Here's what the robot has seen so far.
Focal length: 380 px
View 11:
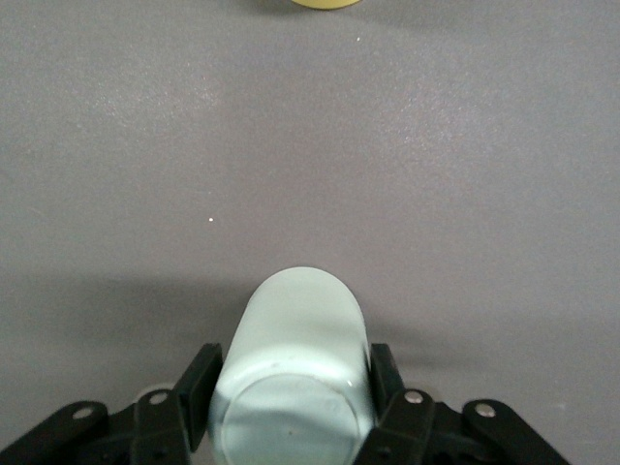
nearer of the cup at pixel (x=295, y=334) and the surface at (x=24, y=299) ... the cup at pixel (x=295, y=334)
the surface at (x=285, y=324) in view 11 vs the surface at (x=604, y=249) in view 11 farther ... the surface at (x=604, y=249) in view 11
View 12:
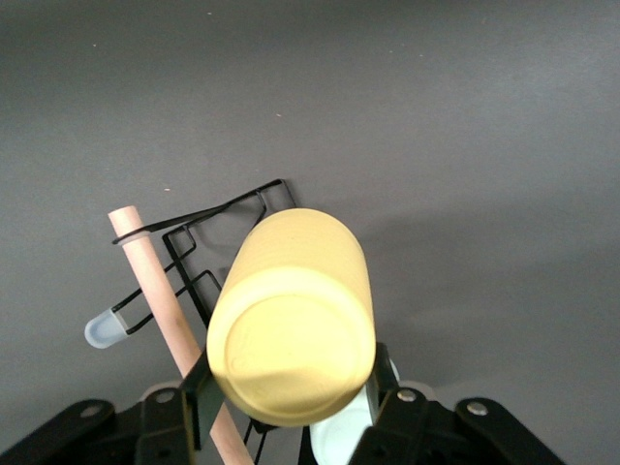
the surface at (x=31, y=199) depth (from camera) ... 369 mm
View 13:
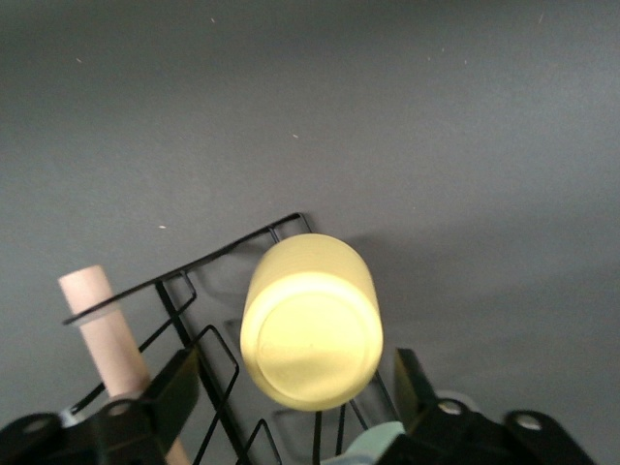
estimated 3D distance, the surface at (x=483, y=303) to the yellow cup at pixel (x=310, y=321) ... 201 mm
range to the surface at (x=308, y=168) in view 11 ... 199 mm
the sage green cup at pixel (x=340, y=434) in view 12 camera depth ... 246 mm
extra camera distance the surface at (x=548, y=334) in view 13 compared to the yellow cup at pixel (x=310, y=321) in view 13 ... 146 mm
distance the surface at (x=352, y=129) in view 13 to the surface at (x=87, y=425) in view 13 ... 248 mm
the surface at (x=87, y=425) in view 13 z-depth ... 107 mm
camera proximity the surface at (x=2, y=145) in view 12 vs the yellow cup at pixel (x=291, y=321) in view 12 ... the yellow cup at pixel (x=291, y=321) in view 12
